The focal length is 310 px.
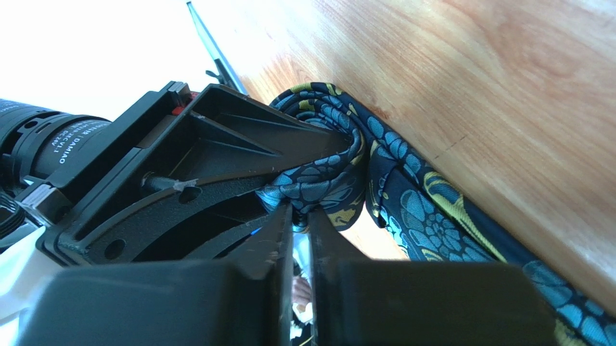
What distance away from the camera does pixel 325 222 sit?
11.2 cm

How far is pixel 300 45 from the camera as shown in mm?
186

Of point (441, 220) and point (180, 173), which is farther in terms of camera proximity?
point (180, 173)

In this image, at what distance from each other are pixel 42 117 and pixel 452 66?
195 millimetres

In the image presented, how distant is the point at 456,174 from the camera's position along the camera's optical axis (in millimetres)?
105

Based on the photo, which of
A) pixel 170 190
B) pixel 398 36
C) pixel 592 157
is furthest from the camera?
pixel 170 190

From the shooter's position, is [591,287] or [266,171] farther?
[266,171]

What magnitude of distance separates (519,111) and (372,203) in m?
0.087

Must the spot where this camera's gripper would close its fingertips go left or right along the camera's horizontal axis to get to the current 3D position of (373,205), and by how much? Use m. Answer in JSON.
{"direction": "right", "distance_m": 0.035}

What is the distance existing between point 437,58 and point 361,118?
0.180 ft

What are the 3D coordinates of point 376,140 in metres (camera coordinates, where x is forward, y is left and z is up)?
(0.137, -0.032, 0.014)

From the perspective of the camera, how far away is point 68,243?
0.105 meters

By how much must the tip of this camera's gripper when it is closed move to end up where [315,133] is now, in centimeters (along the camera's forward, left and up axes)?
(0.1, -0.6, 3.6)

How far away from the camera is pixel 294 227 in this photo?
132mm

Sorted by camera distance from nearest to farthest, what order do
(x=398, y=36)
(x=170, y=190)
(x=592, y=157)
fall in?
(x=592, y=157), (x=398, y=36), (x=170, y=190)

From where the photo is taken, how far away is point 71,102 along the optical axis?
72.9 centimetres

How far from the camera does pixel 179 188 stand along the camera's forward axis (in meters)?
0.125

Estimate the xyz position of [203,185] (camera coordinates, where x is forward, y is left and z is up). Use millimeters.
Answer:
(129, 42, -5)

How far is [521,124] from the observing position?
7.5 centimetres

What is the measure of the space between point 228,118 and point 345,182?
2.75 inches

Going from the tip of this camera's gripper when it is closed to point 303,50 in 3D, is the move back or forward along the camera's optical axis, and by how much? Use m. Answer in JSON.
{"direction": "forward", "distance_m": 0.034}

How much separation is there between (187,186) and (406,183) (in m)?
0.089

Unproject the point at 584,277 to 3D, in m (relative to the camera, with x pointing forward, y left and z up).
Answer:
(0.076, -0.070, -0.026)

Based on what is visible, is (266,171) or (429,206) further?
(266,171)

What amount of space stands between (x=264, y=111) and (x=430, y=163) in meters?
0.083

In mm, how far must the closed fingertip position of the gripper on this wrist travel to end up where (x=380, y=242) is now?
79

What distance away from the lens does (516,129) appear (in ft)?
0.251
